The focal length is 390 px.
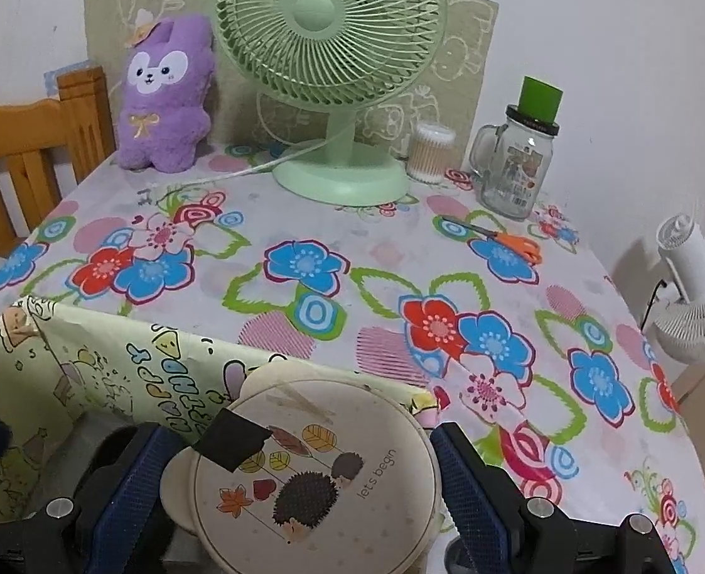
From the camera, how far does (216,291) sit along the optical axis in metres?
0.30

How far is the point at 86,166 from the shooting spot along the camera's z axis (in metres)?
0.49

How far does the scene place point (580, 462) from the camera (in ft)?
0.74

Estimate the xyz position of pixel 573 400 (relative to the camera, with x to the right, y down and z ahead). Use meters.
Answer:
(0.183, 0.085, 0.268)

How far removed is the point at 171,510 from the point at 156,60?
50.5cm

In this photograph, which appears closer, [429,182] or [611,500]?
[611,500]

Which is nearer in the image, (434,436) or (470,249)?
(434,436)

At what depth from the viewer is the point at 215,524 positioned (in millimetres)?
85

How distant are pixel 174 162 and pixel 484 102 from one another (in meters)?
0.45

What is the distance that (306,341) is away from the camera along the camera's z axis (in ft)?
0.89

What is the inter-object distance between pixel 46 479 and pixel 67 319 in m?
0.10

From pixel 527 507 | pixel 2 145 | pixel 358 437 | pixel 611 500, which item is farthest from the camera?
pixel 2 145

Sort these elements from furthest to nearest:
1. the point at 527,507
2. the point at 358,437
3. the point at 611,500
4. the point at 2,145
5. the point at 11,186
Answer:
the point at 11,186 → the point at 2,145 → the point at 611,500 → the point at 358,437 → the point at 527,507

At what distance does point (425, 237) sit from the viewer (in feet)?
1.33

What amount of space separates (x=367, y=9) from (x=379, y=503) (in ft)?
1.09

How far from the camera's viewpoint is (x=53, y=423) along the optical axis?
0.15 m

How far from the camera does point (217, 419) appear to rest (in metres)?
0.11

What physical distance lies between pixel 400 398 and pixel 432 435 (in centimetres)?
2.5

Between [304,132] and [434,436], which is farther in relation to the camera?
[304,132]

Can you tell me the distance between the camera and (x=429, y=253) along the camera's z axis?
38.2 cm

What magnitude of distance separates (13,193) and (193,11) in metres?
0.50

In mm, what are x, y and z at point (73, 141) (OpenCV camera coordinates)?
(-421, -243, 457)

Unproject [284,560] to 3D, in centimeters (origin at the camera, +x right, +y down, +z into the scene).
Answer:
(-1.5, 7.0, 8.0)
